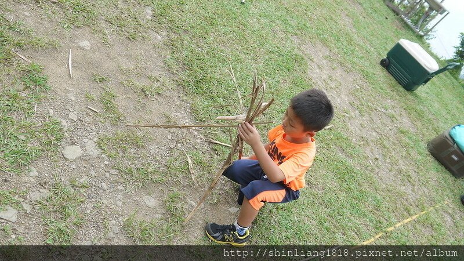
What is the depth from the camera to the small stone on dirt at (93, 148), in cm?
231.8
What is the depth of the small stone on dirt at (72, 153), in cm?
223.6
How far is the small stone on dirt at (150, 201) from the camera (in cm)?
227.5
